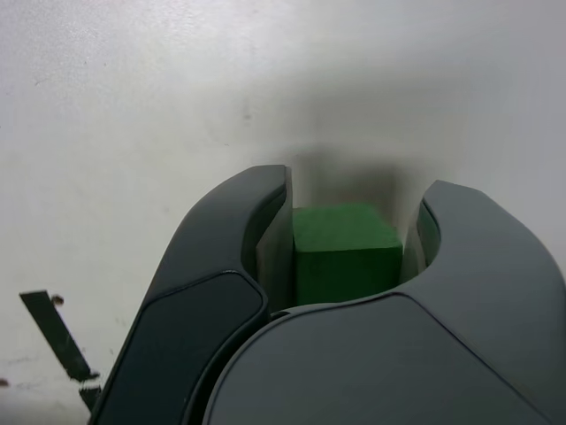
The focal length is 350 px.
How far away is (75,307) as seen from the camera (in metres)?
0.243

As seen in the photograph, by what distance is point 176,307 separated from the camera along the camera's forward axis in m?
0.071

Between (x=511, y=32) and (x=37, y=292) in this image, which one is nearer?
(x=511, y=32)

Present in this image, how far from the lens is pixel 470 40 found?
0.173 m

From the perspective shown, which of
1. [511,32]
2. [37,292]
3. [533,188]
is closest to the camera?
[511,32]

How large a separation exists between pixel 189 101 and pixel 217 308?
0.475 ft

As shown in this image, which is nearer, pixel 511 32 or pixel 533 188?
pixel 511 32

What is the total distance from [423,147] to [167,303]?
0.565ft

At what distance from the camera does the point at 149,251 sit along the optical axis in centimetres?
22.4

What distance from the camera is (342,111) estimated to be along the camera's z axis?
0.616 ft

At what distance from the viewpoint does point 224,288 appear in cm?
7.3

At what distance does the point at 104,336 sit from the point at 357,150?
22.3cm

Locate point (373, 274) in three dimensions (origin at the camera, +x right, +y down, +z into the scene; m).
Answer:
(0.032, 0.021, 0.118)

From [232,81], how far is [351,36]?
0.065m

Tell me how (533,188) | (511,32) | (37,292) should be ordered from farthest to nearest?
(37,292), (533,188), (511,32)

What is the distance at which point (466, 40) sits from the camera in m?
0.173

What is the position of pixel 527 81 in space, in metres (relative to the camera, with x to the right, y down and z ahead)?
(0.131, -0.070, 0.181)

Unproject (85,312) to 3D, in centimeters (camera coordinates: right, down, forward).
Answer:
(-13.9, 7.1, 24.5)

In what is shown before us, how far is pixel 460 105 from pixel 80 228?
0.778ft

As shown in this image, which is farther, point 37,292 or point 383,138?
point 37,292

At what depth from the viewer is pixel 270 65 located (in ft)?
0.584

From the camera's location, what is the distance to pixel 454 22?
170 mm

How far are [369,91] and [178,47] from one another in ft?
0.333
